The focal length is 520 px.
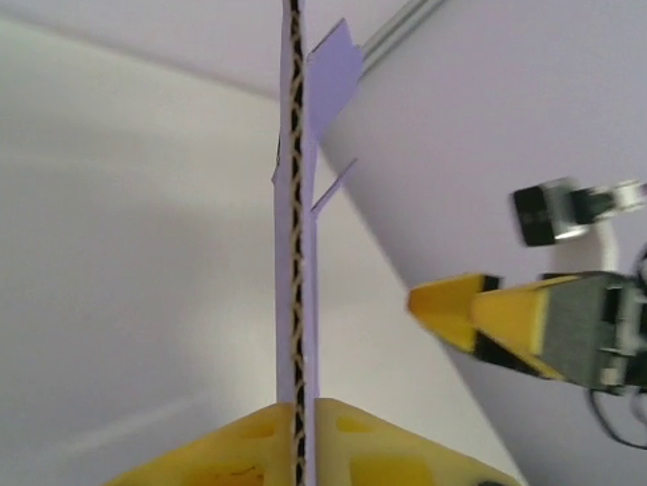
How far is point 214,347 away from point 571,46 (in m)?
0.642

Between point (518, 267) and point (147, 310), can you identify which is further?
point (518, 267)

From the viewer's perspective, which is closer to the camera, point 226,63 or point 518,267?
point 226,63

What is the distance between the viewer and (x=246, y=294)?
513 mm

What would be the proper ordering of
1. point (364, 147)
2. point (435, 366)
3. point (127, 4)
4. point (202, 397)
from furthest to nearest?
point (364, 147) → point (435, 366) → point (127, 4) → point (202, 397)

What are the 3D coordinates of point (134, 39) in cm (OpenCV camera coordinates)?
(-21.6, -23.1, 57.7)

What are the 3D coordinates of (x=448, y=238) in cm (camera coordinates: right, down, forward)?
(19.7, -0.8, 84.5)

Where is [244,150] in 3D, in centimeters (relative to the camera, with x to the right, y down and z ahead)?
(-10.4, -12.2, 68.4)

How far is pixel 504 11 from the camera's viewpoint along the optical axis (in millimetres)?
779

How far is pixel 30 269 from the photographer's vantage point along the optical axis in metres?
0.340

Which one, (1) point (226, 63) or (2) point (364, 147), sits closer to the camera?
(1) point (226, 63)

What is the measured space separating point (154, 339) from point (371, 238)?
20.29 inches

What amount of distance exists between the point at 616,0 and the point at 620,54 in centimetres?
7.1

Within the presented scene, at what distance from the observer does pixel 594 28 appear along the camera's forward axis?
0.726 meters

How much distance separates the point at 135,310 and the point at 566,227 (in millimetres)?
309

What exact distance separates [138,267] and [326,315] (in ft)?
0.830

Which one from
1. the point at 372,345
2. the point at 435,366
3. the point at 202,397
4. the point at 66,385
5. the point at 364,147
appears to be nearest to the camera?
the point at 66,385

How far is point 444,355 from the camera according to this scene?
0.821 meters

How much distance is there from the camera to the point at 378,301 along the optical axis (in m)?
0.742

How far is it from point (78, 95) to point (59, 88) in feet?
0.060

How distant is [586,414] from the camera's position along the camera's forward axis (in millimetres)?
773

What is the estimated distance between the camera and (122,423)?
0.332m

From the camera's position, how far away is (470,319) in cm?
31.2
